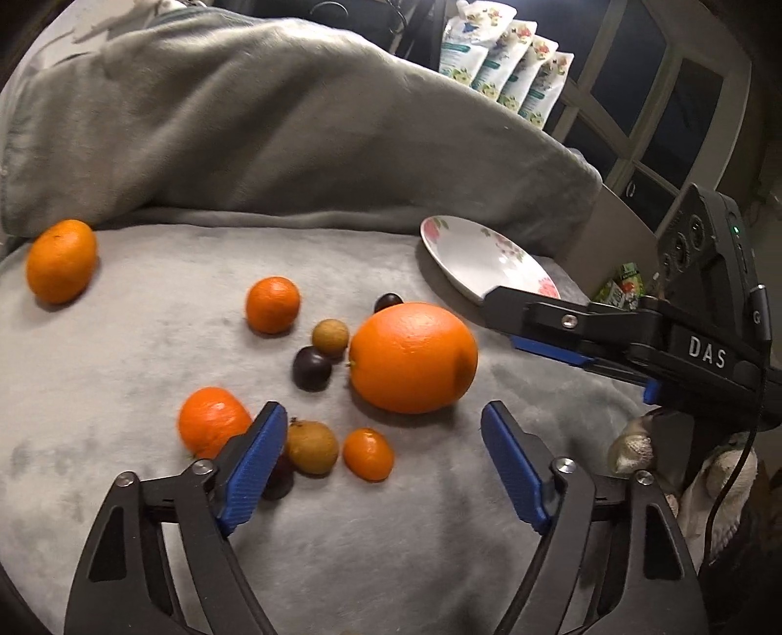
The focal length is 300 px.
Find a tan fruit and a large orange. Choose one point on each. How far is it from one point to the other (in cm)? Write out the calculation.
Tan fruit: at (311, 446), depth ≈ 12.6 cm
Large orange: at (414, 355), depth ≈ 14.5 cm
Gap across the image ≈ 6.3 cm
Depth gap = 14.5 - 12.6 = 1.9 cm
Straight-line distance = √(gap across the image² + depth gap²) = √(6.3² + 1.9²) = 6.6 cm
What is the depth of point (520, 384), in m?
0.23
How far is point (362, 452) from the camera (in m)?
0.14
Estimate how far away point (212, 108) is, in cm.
16.6
